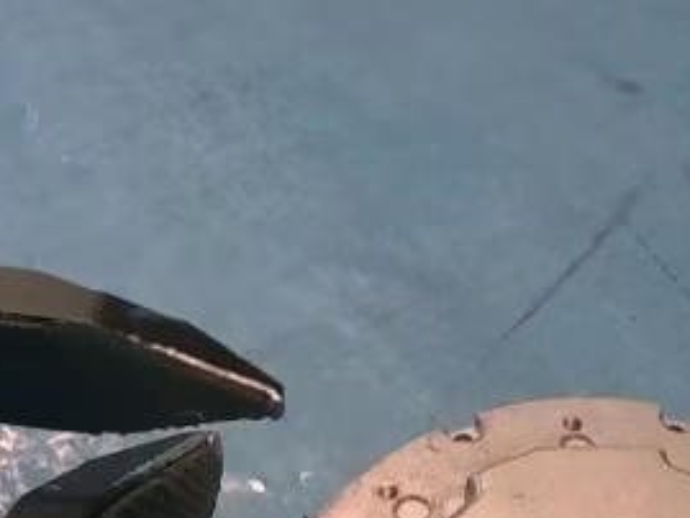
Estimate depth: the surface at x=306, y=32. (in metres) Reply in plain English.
From the look of it, the surface at x=306, y=32 is 0.323 m from the camera.
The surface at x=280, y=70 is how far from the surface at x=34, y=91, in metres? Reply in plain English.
The distance of the surface at x=34, y=91 from the surface at x=280, y=70 is about 0.070 m.
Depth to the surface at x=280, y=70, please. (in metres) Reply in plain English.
The distance between the lens and the surface at x=280, y=70 is 0.308 m.
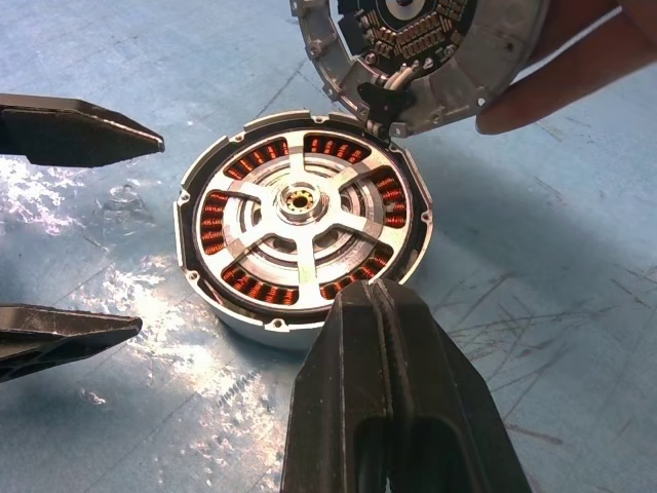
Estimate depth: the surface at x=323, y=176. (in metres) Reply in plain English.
From the look of it, the surface at x=323, y=176 is 0.164 m from the camera.
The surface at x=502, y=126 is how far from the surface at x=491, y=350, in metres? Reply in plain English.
The distance of the surface at x=491, y=350 from the surface at x=502, y=126 is about 0.084 m.
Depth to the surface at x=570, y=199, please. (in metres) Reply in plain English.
The distance between the lens and the surface at x=570, y=199 is 0.204 m.
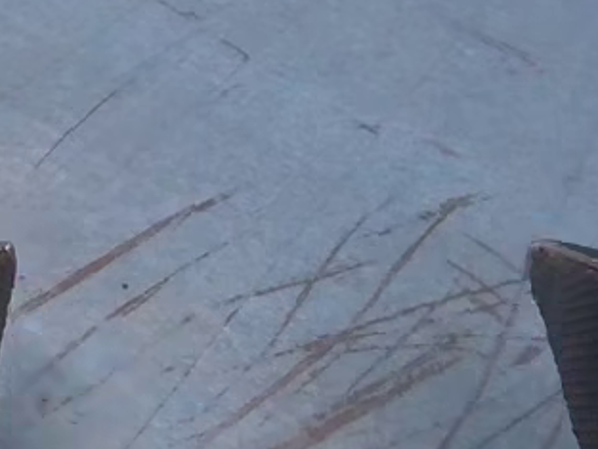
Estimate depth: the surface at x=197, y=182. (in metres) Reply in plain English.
From the look of it, the surface at x=197, y=182 is 0.152 m from the camera.
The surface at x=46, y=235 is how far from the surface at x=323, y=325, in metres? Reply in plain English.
The distance of the surface at x=323, y=325 from the surface at x=46, y=235 is about 0.054 m.
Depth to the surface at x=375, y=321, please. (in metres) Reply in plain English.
The distance between the lens and the surface at x=375, y=321 is 0.134 m.
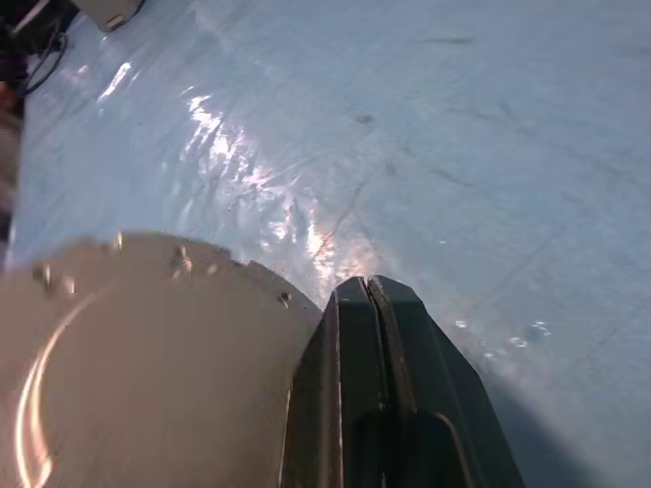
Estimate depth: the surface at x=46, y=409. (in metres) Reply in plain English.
From the look of it, the surface at x=46, y=409 is 0.065 m from the camera.
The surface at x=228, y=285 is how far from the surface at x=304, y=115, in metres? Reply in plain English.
The distance of the surface at x=304, y=115 from the surface at x=228, y=285 is about 0.186 m.
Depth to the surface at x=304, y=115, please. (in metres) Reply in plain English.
The distance between the lens and the surface at x=304, y=115 is 0.254 m.
